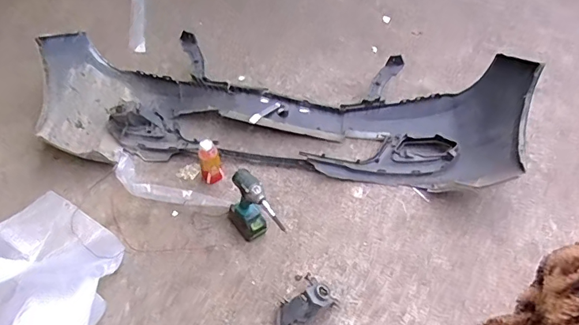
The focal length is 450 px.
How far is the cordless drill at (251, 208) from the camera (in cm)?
146.7
